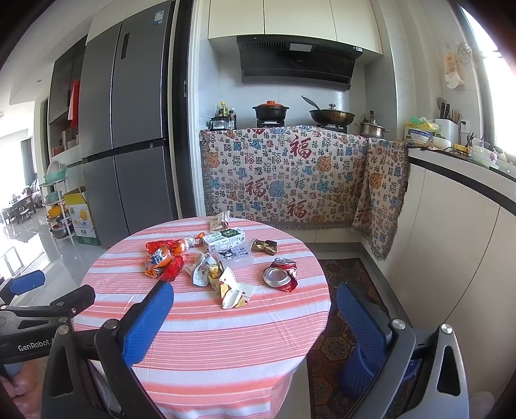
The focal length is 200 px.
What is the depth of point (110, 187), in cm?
101.5
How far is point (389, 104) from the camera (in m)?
0.966
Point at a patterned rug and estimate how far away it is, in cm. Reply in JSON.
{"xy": [338, 339], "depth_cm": 70.5}
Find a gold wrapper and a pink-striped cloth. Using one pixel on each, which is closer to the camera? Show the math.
Gold wrapper: at (264, 247), depth ≈ 53.9 cm
Pink-striped cloth: at (205, 335), depth ≈ 29.9 cm
Comparison: 29.9 < 53.9
Closer to the camera: pink-striped cloth
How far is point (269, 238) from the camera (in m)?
0.621
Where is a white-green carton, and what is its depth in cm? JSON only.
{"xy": [224, 240], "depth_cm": 53.5}
